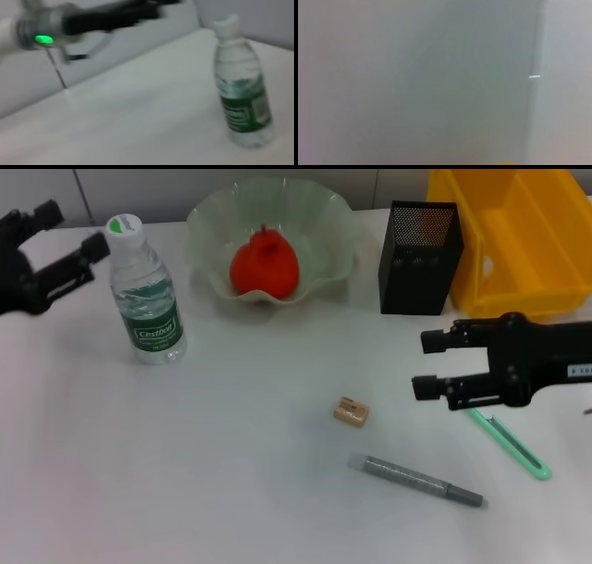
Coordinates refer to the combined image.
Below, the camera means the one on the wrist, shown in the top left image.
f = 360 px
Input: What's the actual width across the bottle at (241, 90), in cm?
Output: Around 5.7 centimeters.
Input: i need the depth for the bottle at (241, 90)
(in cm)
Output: Around 43.4 centimeters.
